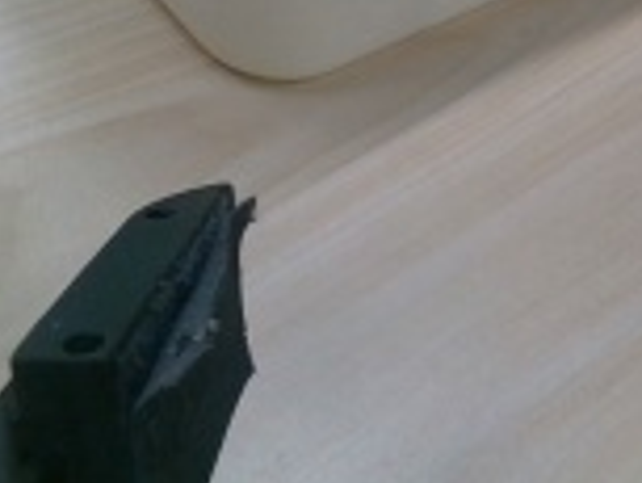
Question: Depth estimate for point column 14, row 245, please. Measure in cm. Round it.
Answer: It's 20 cm away.

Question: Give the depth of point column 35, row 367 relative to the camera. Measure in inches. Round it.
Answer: Roughly 3 in from the viewpoint.

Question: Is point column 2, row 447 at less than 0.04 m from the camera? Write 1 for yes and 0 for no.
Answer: 0

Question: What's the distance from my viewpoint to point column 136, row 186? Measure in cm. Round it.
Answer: It's roughly 22 cm from the lens.

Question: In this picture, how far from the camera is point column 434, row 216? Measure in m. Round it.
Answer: 0.22 m from the camera.

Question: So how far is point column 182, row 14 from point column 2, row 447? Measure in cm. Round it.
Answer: My estimate is 18 cm.

